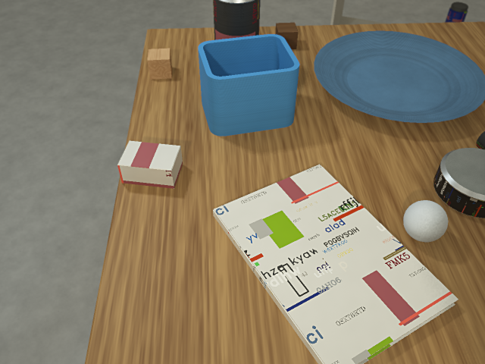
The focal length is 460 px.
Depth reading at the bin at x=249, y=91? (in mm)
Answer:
563 mm
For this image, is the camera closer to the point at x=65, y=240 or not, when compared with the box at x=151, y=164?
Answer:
no
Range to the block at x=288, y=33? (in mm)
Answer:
742 mm
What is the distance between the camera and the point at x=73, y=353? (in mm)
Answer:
1041 mm
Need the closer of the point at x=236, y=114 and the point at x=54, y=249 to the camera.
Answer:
the point at x=236, y=114
